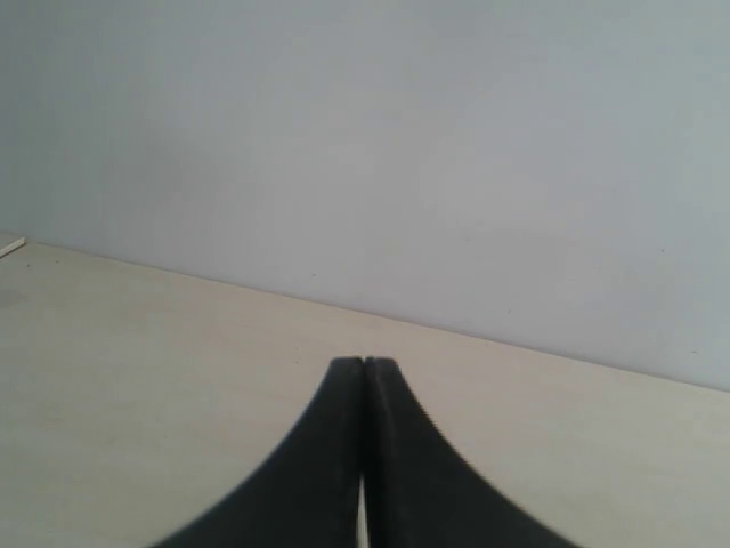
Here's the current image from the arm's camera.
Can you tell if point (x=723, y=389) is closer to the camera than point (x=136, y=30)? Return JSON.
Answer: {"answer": false}
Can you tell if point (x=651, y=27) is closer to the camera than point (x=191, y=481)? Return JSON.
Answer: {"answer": false}
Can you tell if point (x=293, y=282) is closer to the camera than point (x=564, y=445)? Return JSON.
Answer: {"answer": false}
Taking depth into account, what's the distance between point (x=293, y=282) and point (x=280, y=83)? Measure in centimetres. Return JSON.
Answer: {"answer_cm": 24.9}
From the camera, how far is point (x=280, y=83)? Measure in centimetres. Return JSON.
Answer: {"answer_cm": 63.4}
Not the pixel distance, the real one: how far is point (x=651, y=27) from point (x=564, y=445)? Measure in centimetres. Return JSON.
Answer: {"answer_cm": 43.3}
